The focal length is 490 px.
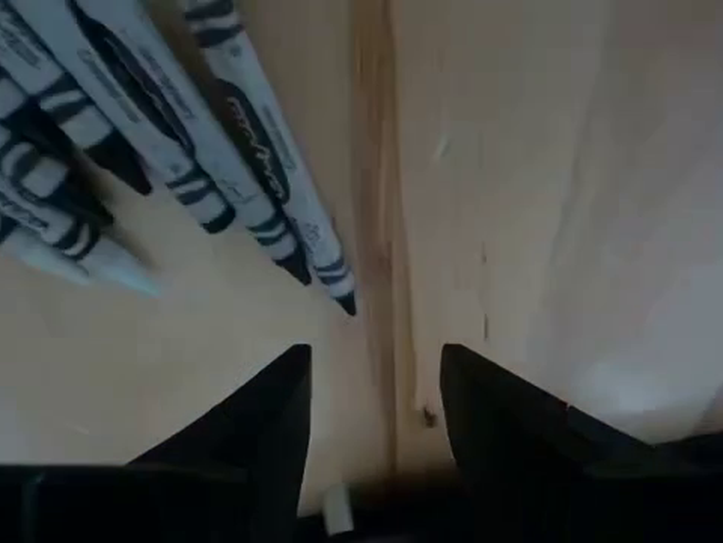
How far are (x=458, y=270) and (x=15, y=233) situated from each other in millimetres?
107

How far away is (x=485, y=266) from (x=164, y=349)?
9.3cm

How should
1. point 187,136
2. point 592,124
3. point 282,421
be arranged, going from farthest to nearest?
point 592,124 → point 187,136 → point 282,421

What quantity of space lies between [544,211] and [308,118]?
0.068 meters

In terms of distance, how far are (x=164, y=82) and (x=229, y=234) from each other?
0.039 metres

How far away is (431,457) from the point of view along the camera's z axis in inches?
7.95

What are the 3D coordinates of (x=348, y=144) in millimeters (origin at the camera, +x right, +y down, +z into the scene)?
(-3, -28, 108)

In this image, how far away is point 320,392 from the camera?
0.527ft

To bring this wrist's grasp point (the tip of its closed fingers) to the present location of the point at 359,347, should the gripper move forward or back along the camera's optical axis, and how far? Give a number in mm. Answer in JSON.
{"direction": "forward", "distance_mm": 41}

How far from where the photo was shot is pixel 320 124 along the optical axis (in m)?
0.103

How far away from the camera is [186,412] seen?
0.154m

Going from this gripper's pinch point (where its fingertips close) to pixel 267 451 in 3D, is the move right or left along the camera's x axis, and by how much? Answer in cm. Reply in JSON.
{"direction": "left", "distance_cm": 1.7}

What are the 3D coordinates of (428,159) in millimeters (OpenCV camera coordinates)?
(15, -26, 114)

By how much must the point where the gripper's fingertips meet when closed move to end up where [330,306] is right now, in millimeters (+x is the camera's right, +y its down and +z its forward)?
(-13, -9, 28)

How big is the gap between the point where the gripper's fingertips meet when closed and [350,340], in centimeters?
3.9

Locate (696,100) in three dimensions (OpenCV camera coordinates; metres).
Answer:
(0.078, -0.040, 0.118)

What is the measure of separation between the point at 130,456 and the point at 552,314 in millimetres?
148

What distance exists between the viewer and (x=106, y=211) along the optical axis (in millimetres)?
103

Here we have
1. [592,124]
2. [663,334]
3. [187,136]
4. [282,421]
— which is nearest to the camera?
[282,421]

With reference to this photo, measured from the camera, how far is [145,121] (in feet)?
0.291

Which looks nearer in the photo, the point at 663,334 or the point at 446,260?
the point at 446,260

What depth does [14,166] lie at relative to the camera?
8.9cm

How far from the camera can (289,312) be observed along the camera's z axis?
0.136 metres

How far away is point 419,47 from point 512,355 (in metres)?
0.109

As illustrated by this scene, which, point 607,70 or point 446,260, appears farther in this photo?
point 446,260

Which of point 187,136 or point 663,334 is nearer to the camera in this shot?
point 187,136

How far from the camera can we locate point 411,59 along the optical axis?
0.099 meters
